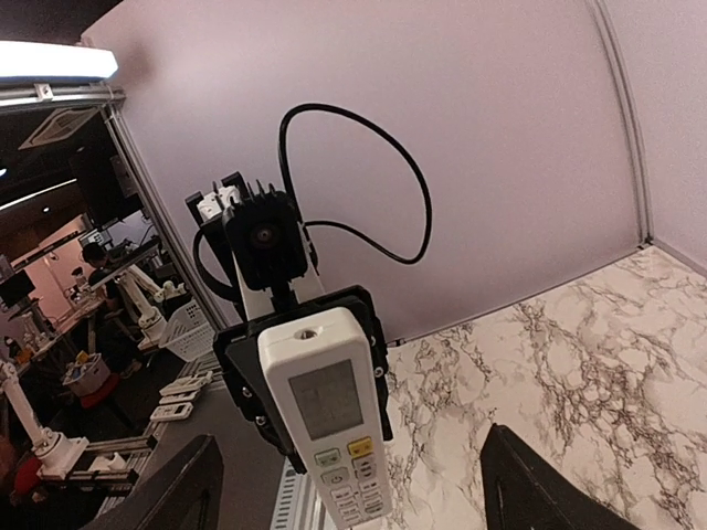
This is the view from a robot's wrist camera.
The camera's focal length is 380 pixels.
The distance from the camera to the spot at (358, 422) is 13.4 cm.
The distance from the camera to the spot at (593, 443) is 37.3 cm.
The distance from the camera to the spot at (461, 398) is 56.1 cm.
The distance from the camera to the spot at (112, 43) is 63.2 cm.
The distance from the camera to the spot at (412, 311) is 81.2 cm.
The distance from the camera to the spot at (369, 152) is 69.4 cm.
